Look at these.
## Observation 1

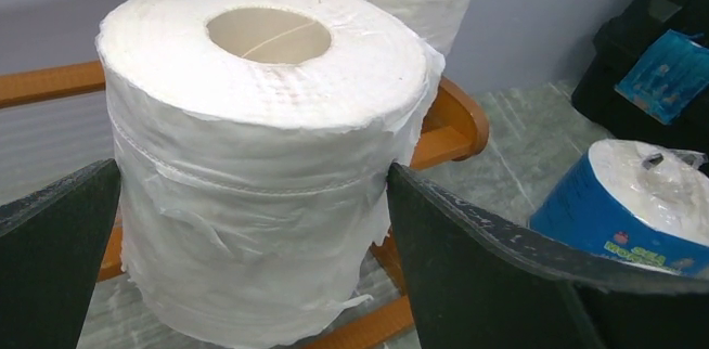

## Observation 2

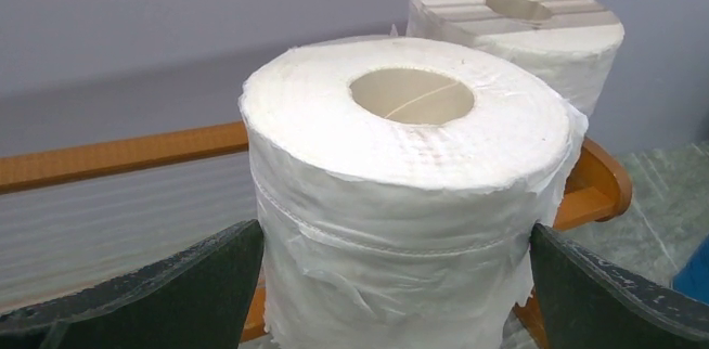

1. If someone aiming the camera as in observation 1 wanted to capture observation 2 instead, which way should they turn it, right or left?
left
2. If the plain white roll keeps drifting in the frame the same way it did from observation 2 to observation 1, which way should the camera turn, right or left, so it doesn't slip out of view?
left
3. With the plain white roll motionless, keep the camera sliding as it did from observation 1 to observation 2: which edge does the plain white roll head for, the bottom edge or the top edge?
the bottom edge
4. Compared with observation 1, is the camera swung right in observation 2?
no
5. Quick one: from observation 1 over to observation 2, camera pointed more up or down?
up
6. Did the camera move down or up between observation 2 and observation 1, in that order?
down
